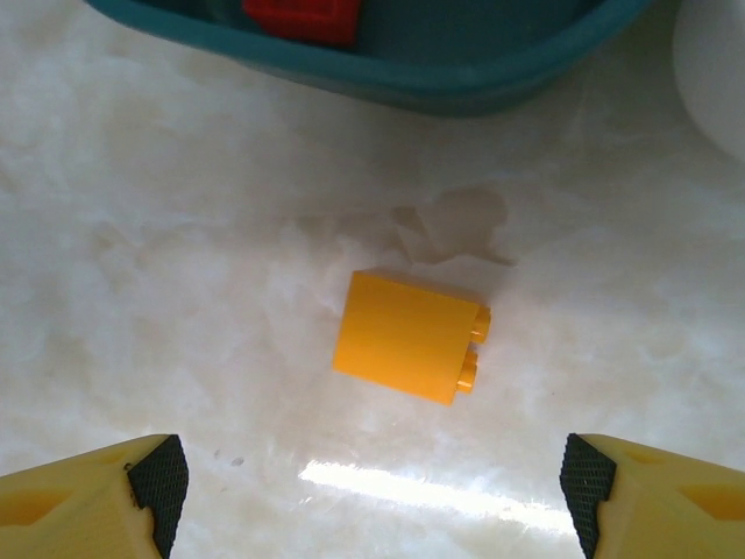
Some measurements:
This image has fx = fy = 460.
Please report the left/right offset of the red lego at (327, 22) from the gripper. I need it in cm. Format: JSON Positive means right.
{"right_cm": -1.4}
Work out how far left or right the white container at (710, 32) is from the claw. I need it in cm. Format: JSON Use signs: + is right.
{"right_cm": 7.6}
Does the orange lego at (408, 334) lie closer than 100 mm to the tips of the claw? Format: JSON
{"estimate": true}
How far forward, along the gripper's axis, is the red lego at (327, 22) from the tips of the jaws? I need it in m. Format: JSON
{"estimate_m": 0.095}
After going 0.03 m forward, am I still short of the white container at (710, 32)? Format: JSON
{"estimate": true}
